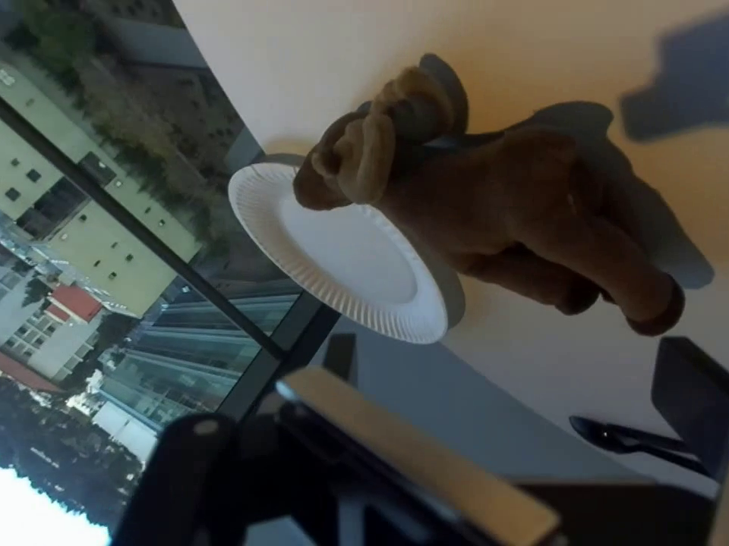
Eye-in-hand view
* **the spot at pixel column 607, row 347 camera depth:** 0.40 m
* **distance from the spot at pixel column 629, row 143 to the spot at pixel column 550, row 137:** 0.05 m
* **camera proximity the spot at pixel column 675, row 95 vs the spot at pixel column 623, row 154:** the spot at pixel column 675, row 95
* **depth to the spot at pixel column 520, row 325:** 0.45 m
